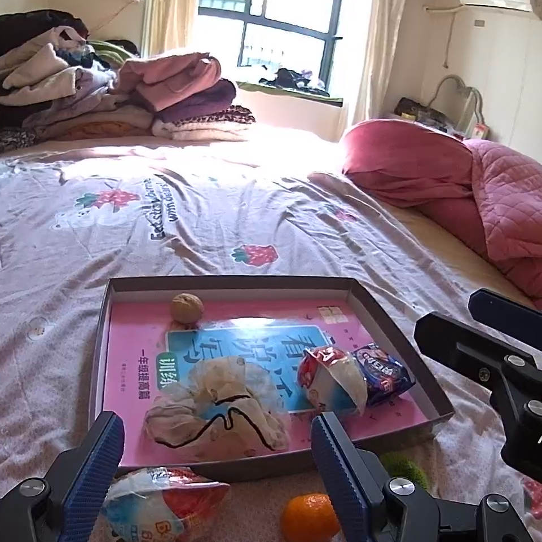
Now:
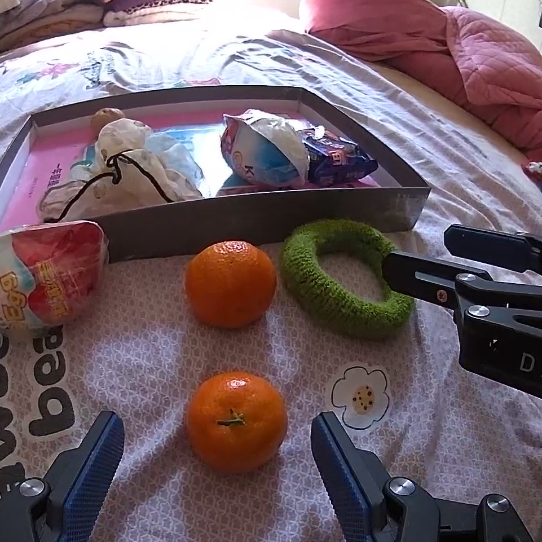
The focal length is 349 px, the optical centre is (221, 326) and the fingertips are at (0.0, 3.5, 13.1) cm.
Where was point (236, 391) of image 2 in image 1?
out of view
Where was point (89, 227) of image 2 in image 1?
[223, 488]
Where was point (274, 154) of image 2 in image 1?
[344, 399]
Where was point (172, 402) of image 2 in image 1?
out of view
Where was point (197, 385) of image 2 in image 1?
out of view
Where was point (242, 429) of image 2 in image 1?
out of view
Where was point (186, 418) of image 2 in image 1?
out of view
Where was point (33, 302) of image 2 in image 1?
[179, 539]
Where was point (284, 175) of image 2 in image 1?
[349, 414]
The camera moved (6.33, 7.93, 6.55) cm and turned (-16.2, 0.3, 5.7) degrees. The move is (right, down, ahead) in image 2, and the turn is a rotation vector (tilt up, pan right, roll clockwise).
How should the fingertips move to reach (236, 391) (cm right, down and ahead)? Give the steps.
Match in image 1: out of view, so can't triangulate
Depth by eye ~ 12.5 cm
Right of the camera = (x - centre x) * depth / focal length = (236 - 221) * 12.5 / 349 = 0.5 cm
Down from the camera = (y - centre y) * depth / focal length = (391 - 326) * 12.5 / 349 = 2.3 cm
Offset = (right, down, depth) - fingertips = (0.5, 2.3, 12.5) - (0.0, 3.5, 13.1) = (0.5, -1.2, -0.6) cm
Between the fingers? maybe
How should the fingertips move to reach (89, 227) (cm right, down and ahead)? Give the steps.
Match in image 1: (223, 488)
Lens distortion: too large to triangulate
Depth by eye ~ 13.9 cm
Right of the camera ~ -5.7 cm
Down from the camera ~ -4.3 cm
Offset = (right, down, depth) - fingertips = (-5.7, -4.3, 13.9) - (0.0, 3.5, 13.1) = (-5.7, -7.8, 0.8) cm
Between the fingers? no
